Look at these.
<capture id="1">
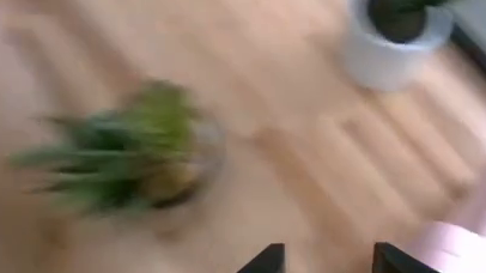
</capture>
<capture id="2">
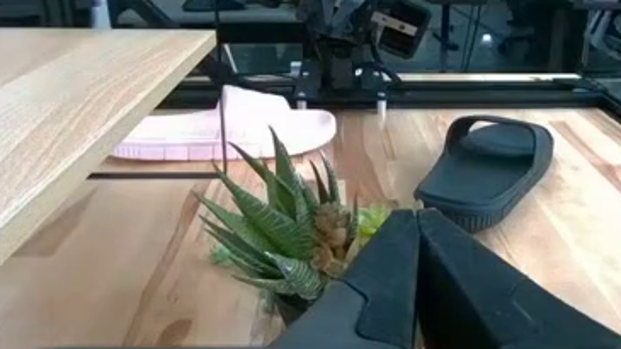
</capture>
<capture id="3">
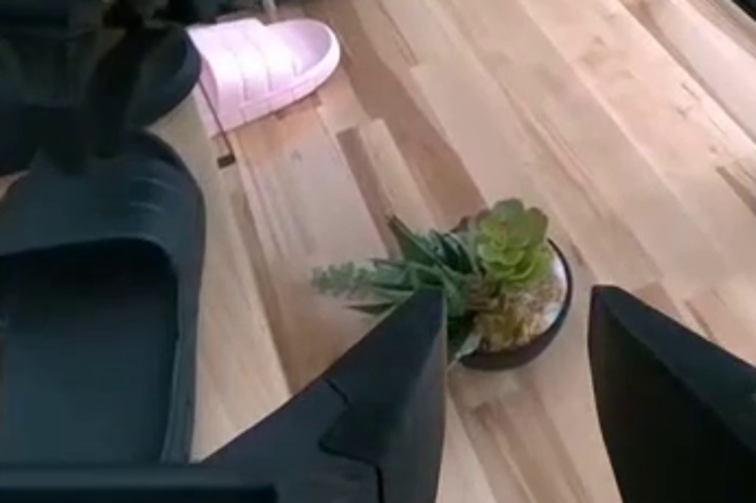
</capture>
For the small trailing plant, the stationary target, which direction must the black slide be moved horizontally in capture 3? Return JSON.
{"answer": "right"}
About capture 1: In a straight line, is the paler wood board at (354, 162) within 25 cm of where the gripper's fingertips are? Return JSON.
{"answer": false}
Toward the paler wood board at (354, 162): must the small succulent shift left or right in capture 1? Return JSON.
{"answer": "right"}
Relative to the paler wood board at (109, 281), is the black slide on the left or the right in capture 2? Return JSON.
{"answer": "right"}
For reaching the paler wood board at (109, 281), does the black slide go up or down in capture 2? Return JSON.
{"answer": "down"}
